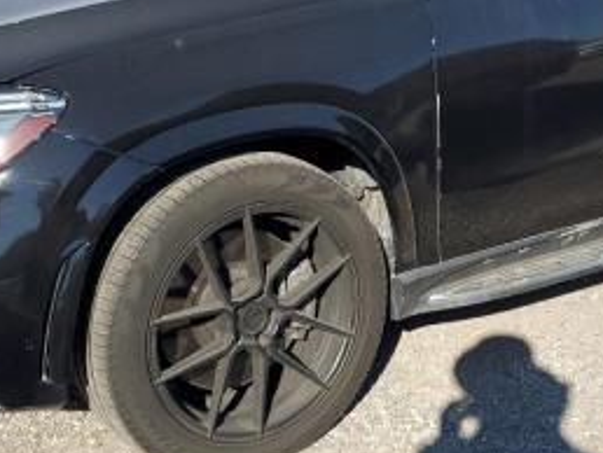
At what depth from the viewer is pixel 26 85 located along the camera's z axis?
2569mm

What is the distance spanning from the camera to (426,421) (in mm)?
3264

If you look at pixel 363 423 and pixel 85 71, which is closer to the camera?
pixel 85 71

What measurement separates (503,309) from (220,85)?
163 centimetres

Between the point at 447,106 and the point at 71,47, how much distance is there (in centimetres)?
100

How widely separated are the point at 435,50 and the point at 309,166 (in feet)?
1.54

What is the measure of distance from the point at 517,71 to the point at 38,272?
4.56 ft

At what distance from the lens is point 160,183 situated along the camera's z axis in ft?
8.98

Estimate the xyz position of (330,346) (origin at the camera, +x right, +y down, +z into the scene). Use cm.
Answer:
(8, 32, 307)

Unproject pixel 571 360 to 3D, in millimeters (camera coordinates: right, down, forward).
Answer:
(851, 421, 3553)

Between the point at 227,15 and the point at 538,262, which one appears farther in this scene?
the point at 538,262

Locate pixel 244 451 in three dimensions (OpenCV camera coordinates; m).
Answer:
(-0.14, 0.57, 2.98)

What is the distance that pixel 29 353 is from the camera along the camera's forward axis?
2678 mm

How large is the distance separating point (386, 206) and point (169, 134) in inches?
26.9

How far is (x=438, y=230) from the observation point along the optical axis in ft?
10.2

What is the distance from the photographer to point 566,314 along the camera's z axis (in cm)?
387

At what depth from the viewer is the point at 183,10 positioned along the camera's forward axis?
277 centimetres

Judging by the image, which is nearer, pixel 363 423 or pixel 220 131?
pixel 220 131

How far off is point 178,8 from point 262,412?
3.48ft

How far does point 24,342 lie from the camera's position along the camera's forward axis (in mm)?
2662

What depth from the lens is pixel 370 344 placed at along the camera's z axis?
10.1 ft
